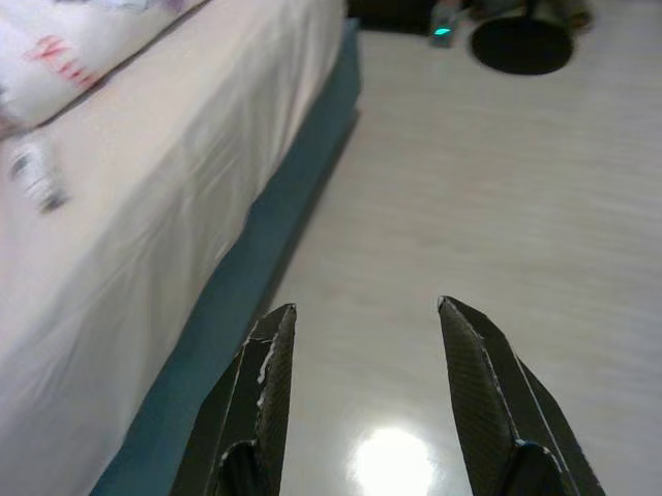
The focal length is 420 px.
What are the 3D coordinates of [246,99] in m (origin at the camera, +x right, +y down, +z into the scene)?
(-0.129, -0.218, 0.627)

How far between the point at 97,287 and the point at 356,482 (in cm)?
53.8

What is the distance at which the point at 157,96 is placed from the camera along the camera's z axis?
595mm

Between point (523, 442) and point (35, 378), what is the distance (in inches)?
18.22

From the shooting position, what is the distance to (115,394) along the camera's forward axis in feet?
1.552

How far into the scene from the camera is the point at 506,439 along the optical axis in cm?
7.0

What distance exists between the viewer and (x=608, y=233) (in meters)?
0.923

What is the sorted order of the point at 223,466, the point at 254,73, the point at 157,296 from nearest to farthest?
the point at 223,466 → the point at 157,296 → the point at 254,73

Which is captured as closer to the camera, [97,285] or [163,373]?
[97,285]

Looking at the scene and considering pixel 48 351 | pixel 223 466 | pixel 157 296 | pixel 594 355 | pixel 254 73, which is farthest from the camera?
pixel 594 355

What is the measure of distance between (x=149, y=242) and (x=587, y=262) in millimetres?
849

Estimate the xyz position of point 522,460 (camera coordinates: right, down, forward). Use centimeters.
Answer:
(3.0, 3.4, 6.7)

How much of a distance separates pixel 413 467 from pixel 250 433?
29.56 inches

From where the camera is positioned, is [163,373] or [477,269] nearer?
[163,373]

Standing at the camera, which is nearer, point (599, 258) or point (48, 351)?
point (48, 351)

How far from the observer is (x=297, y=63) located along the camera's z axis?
72.7 cm

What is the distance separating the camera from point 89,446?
45.5cm

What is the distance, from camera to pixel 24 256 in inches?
17.54

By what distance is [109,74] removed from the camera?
0.646 m

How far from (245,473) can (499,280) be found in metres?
0.893

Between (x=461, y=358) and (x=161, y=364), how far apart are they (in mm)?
521

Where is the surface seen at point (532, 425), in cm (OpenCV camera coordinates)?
(3.3, 2.9, 6.9)

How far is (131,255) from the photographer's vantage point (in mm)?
470
